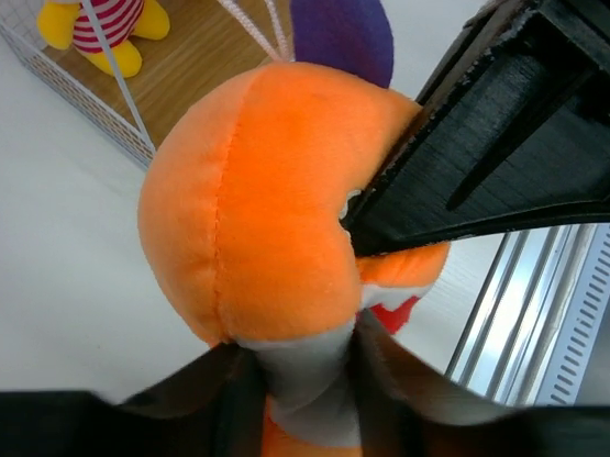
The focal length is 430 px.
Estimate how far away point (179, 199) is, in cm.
11.5
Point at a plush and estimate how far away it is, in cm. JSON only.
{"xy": [64, 24], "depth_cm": 36.4}
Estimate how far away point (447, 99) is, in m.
0.115
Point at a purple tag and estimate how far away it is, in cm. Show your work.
Pixel: (344, 35)
Edge pixels: (295, 43), (392, 43)
Span in the image = 392 - 295 = 97 px
Real span ≈ 3.0 cm
Distance = focal length × real span / span in the image = 430 × 3.0 / 97 = 13.3 cm
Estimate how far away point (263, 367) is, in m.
0.092
